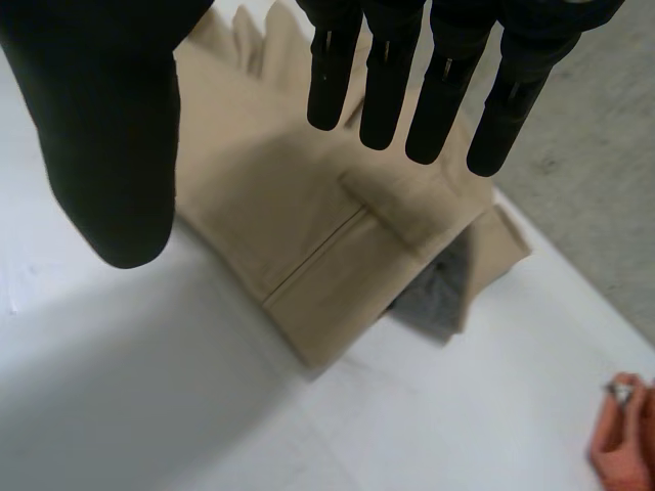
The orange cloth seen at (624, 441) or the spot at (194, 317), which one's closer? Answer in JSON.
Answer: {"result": "spot at (194, 317)"}
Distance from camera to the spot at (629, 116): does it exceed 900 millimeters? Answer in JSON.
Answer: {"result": false}
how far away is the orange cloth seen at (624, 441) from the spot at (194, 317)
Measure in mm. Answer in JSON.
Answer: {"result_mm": 302}
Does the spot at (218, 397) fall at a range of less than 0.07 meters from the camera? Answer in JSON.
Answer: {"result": false}
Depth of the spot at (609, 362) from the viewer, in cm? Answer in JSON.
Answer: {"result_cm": 41.6}
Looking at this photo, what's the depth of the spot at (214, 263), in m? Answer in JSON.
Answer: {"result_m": 0.206}
